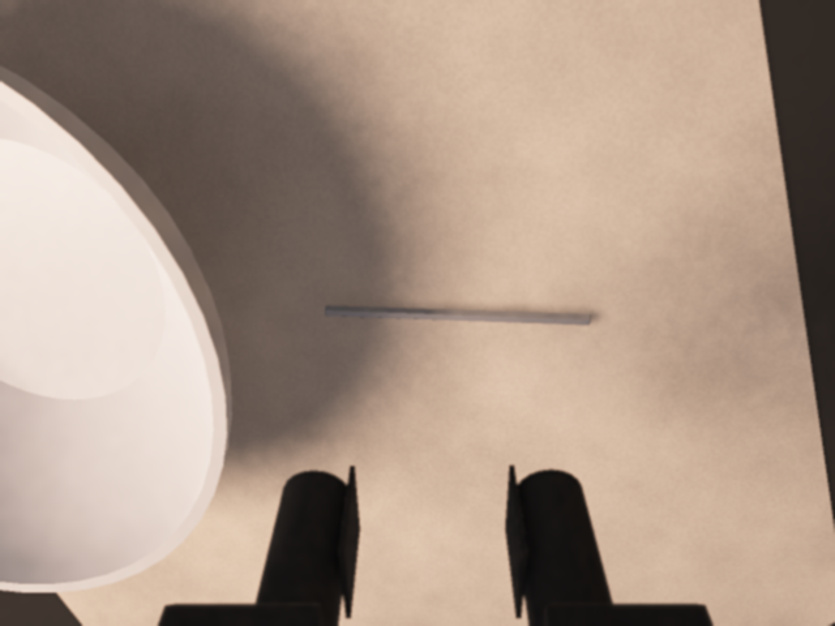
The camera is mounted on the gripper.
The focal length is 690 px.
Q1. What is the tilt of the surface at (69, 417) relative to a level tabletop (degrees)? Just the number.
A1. 40

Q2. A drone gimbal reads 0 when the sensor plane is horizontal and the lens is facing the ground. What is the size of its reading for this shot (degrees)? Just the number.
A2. 29

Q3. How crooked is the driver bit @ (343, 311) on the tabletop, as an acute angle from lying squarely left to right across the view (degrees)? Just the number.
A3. 2

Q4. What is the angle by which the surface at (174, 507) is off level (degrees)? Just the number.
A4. 67

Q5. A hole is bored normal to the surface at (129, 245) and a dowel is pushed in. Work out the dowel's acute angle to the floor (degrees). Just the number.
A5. 90

